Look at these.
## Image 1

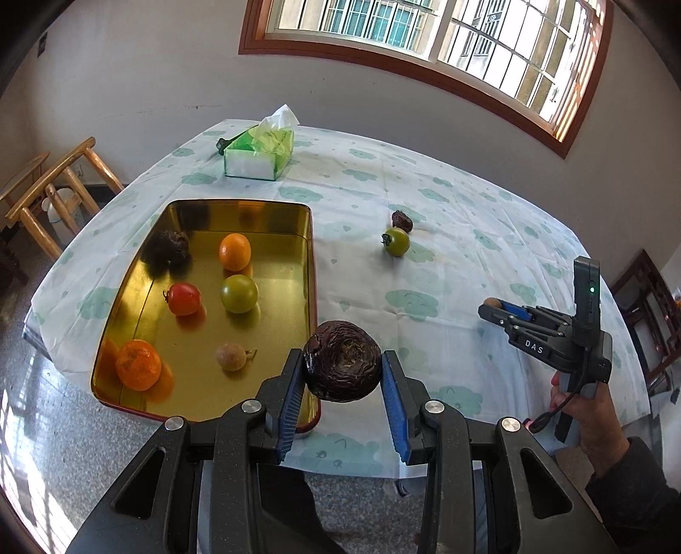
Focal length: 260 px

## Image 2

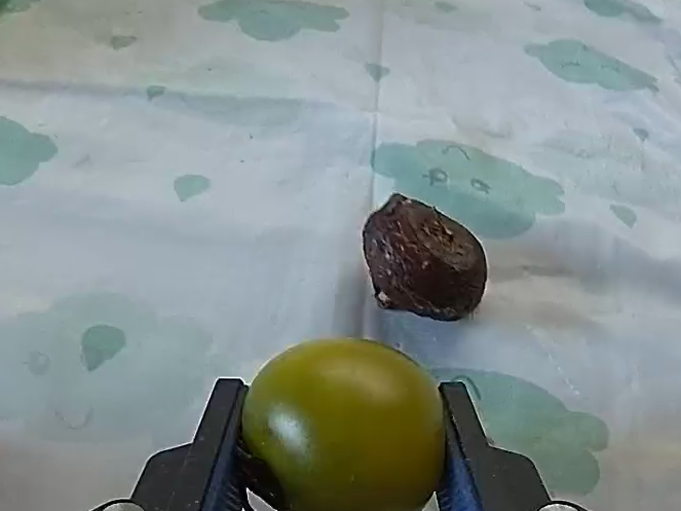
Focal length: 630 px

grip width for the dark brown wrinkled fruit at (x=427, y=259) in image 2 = 3.4 cm
